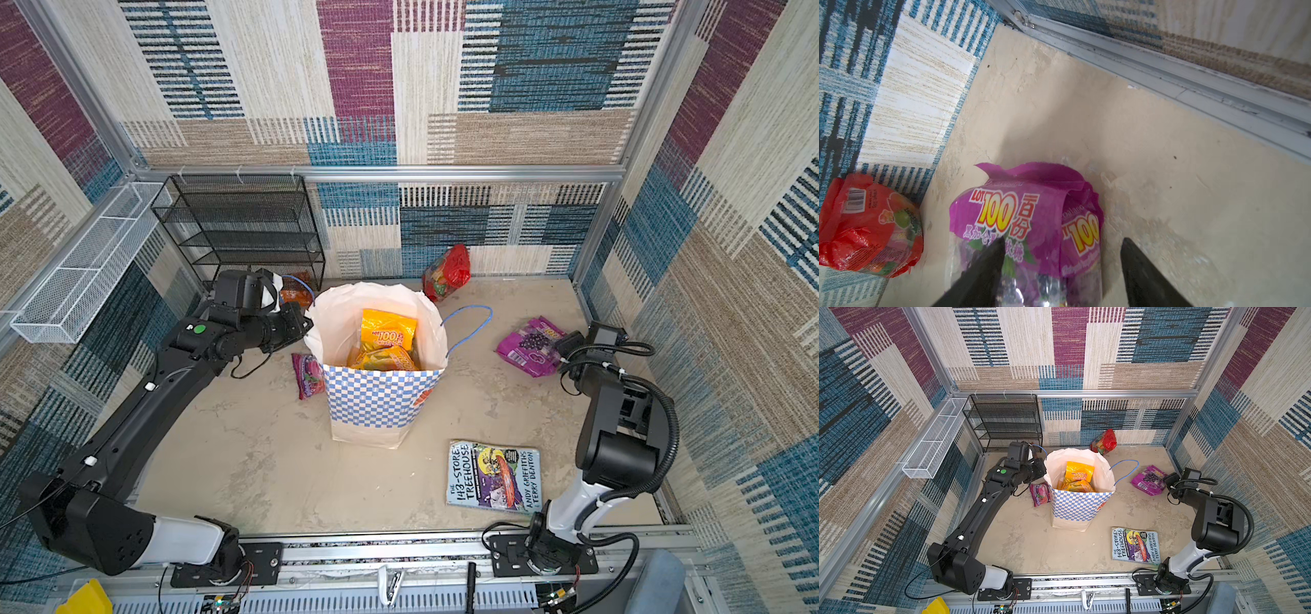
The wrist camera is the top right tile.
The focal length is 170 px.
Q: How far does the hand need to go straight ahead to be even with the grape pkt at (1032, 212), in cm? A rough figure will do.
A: 2 cm forward.
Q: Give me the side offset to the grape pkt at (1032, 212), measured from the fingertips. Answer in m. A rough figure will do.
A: It comes to 0.02 m to the left.
